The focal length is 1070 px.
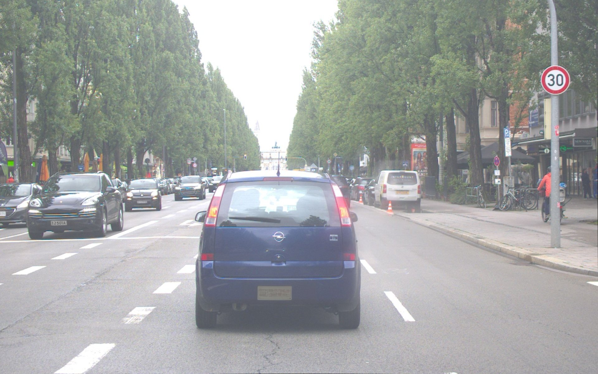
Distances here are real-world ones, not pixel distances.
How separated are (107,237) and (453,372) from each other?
18805mm

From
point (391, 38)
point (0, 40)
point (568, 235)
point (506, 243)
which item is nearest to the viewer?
point (506, 243)

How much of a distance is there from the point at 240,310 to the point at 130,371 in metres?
1.72

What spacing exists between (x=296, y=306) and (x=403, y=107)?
6630 cm

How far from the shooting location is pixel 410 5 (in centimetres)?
6255

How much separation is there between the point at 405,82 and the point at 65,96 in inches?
874

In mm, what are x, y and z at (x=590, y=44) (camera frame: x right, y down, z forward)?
(8516, -4012, 31006)

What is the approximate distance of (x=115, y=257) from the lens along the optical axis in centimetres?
2021

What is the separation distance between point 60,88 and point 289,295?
60.8 meters

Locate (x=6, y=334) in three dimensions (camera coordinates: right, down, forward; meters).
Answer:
(-2.92, 1.51, 10.73)

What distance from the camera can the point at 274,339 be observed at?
1014cm

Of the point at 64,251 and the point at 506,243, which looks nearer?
the point at 64,251

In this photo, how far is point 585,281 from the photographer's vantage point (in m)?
16.4

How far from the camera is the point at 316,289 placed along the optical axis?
997 cm

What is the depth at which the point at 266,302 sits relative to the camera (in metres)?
9.93

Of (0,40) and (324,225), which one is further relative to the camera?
(0,40)

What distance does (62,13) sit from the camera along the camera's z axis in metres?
70.9

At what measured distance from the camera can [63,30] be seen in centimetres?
7045

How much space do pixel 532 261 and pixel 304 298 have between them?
11.4m

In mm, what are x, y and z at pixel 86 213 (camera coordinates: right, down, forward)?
(-5333, 766, 27028)

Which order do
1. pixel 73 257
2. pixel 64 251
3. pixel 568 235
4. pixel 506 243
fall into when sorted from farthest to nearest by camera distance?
pixel 568 235
pixel 506 243
pixel 64 251
pixel 73 257

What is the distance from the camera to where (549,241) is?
24706 mm

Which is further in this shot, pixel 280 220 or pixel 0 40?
pixel 0 40
